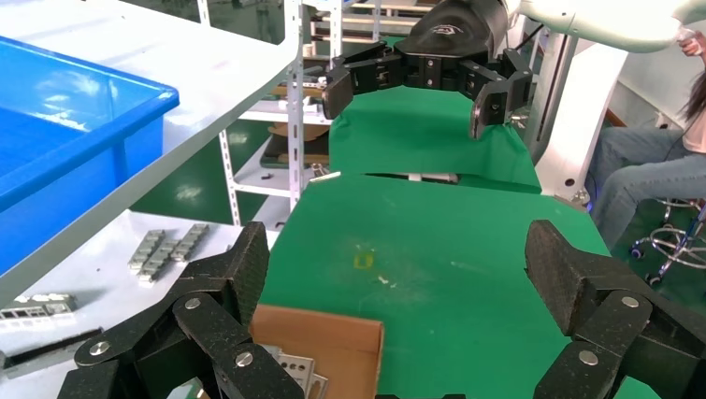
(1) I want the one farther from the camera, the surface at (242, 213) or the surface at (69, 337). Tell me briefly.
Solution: The surface at (242, 213) lies farther out.
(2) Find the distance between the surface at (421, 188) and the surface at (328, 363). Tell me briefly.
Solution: It's about 50.0 cm.
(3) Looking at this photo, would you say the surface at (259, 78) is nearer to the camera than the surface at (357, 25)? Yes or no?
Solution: yes
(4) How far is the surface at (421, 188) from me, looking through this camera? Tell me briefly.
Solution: Looks like 91.9 cm.
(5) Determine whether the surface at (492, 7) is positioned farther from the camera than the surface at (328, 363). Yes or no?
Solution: no
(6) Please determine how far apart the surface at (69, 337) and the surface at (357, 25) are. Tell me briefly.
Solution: ~263.4 cm
